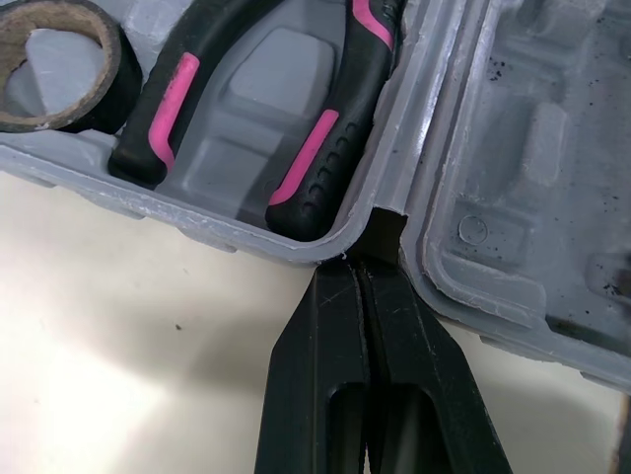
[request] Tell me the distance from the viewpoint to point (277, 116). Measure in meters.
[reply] 0.106m.
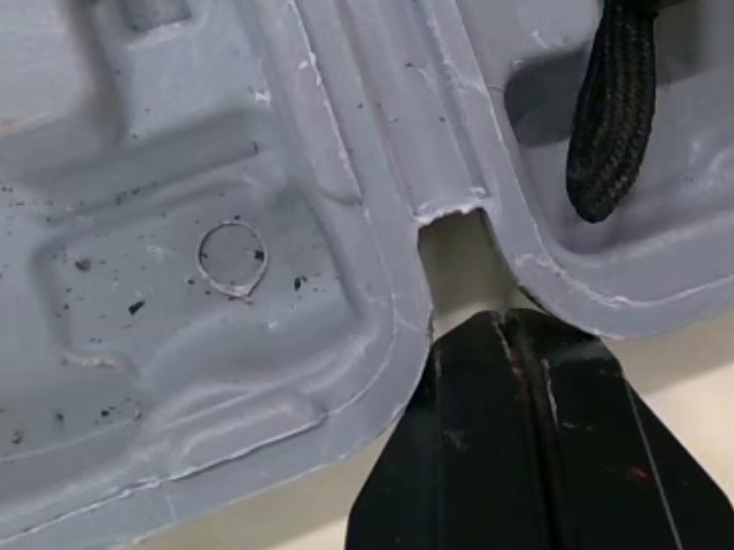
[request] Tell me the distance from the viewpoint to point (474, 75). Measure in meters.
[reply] 0.081m.
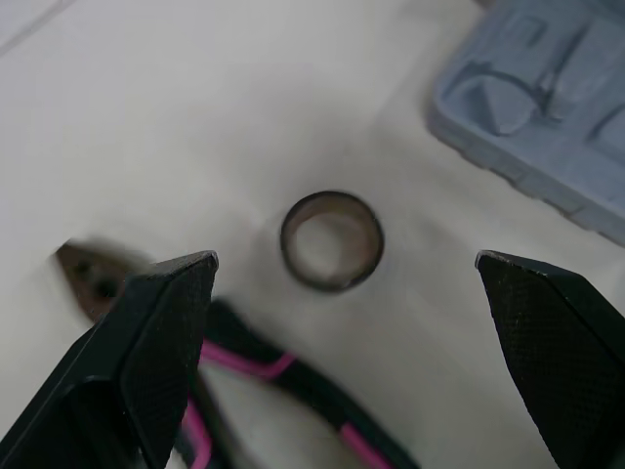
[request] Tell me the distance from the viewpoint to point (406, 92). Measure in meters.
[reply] 0.184m.
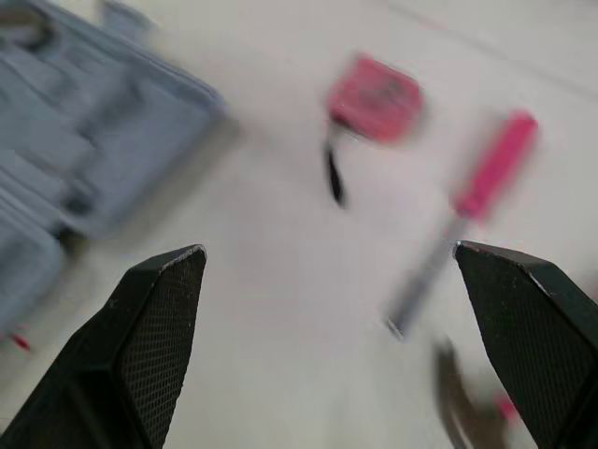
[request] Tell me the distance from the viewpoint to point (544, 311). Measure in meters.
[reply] 0.066m.
